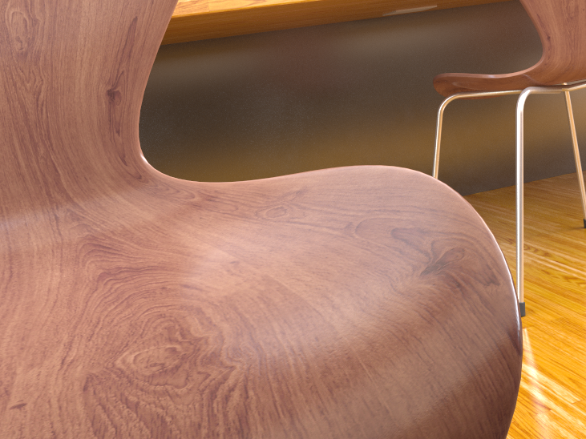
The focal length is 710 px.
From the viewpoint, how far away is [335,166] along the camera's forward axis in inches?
79.3

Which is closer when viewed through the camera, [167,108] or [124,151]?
[124,151]

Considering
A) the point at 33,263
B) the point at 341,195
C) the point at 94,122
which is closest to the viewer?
the point at 341,195

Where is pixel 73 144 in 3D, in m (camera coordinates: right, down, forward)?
(-0.12, -0.04, 0.40)

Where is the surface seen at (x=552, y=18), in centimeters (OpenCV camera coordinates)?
(42, -33, 112)

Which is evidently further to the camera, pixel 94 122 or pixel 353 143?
pixel 353 143

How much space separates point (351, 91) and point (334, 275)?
1786mm

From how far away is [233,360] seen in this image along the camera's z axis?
0.21m

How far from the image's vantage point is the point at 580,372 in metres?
0.94

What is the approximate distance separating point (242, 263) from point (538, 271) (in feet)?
3.81

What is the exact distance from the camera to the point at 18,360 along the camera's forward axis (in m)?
0.26

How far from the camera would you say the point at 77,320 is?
29cm

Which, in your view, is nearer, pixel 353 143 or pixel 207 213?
pixel 207 213

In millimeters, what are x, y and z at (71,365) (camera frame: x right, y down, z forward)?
(-72, 48, 239)

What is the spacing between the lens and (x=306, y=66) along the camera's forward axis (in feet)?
6.39

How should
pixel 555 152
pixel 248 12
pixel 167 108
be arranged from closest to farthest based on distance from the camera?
pixel 248 12
pixel 167 108
pixel 555 152

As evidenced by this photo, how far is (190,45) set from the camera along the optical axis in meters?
1.86

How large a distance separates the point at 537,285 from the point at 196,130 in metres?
1.00

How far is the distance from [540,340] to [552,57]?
46cm

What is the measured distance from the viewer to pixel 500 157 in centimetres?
214

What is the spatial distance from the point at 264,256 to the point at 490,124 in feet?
6.32

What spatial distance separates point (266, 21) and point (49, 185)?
3.88ft

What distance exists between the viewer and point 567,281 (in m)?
1.28
